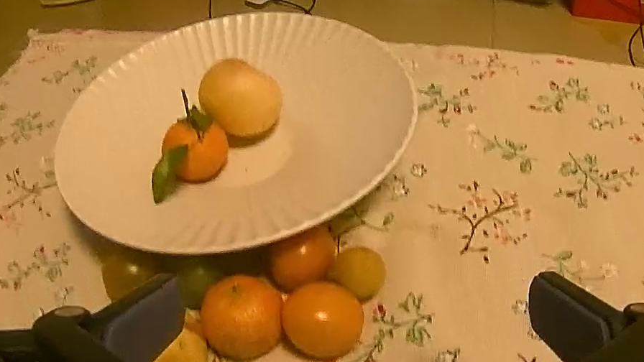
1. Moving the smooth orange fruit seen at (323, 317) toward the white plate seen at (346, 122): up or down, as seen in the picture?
Up.
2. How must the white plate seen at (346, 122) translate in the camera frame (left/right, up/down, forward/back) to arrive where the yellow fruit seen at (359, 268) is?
Right by 0.7 cm / down by 7.1 cm / back by 7.8 cm.
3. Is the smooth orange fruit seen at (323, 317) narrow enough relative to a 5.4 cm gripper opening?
Yes.
